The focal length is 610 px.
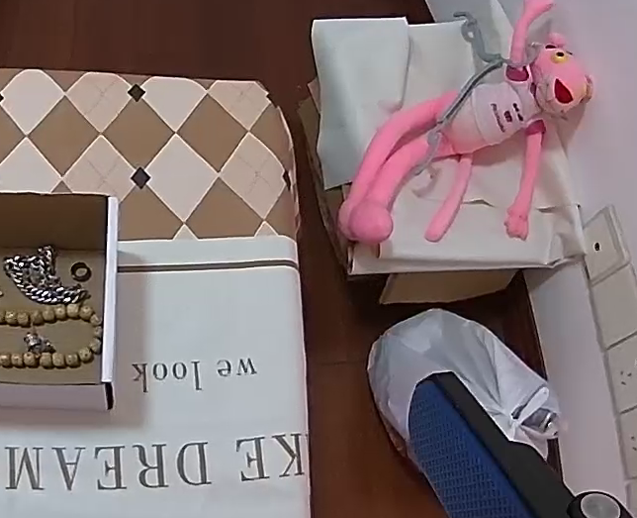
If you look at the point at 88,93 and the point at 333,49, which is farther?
the point at 333,49

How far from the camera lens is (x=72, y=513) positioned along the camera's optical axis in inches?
13.11

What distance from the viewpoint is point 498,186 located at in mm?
881

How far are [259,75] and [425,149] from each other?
43.6cm

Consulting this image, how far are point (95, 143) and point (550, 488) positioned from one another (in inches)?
17.29

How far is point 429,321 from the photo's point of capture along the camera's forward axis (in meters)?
0.877

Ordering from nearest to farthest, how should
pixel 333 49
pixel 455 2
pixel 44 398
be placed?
pixel 44 398 < pixel 333 49 < pixel 455 2

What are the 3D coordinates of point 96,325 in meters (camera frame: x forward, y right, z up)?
(0.381, -0.144, -0.045)

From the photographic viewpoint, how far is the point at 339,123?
87.7cm

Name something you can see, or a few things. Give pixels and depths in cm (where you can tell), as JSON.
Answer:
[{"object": "small black ring", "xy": [78, 272]}, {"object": "white plastic bag", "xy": [467, 371]}, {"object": "pink plush toy", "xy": [477, 134], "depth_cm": 84.8}, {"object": "wooden bead bracelet", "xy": [32, 339]}, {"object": "cloth-covered table", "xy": [210, 480], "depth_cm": 36.8}]

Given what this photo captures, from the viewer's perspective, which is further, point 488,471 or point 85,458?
point 85,458

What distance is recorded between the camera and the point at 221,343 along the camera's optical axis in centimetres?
41.1

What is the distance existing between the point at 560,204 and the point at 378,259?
29.7 cm

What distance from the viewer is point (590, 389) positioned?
2.633 feet

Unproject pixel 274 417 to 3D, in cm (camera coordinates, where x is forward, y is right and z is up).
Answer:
(39.9, -2.6, -10.5)

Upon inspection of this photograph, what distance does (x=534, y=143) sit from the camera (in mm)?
826

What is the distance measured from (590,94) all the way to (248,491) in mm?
698

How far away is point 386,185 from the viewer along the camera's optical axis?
784 mm
